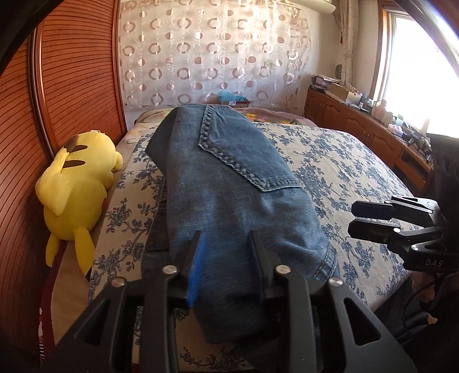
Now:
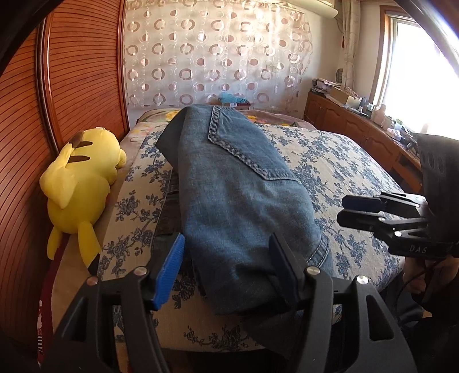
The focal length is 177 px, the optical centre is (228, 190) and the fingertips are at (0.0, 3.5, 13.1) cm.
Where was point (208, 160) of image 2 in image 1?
[198, 172]
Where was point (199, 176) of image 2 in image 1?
[188, 193]
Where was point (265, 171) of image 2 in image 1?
[263, 181]
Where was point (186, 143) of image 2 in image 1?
[174, 151]
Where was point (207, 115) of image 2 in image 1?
[199, 117]
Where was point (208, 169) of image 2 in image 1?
[198, 183]
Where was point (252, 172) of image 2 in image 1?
[247, 184]
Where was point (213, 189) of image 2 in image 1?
[204, 208]
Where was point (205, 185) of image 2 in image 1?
[195, 204]
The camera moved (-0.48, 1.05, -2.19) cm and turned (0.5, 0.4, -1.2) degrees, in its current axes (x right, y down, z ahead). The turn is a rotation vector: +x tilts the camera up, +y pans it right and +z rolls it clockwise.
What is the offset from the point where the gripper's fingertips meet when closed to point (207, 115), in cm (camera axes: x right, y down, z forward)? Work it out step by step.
Same point in image 1: (199, 117)
Lens distortion: small
Corrected for the turn = (199, 117) rotated by (-0.5, -0.4, 1.2) degrees = (199, 118)
Disparity in x = 199 - 207 = -8 px, too small to triangulate
Depth by eye ≈ 21.4 cm
Right of the camera ≈ -2.7 cm
Down from the camera ≈ -9.7 cm
From the fingertips = (right, down, depth) - fingertips = (-2.7, -9.7, 21.4) - (0.0, 3.5, 13.1) = (-2.7, -13.2, 8.3) cm
Between the fingers? no
